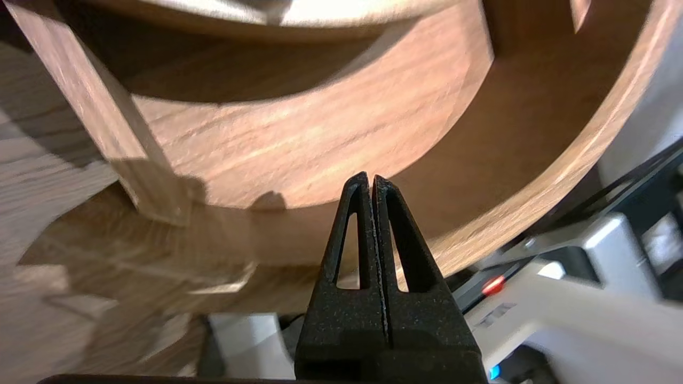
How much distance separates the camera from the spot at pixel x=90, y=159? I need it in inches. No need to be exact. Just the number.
25
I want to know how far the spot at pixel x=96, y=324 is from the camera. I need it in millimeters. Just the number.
664
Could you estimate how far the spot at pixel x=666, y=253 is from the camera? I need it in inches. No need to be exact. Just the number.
14
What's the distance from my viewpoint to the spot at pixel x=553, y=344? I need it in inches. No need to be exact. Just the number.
10
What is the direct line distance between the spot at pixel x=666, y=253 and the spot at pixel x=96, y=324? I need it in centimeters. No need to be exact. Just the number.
89
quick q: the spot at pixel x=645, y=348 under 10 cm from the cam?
nope
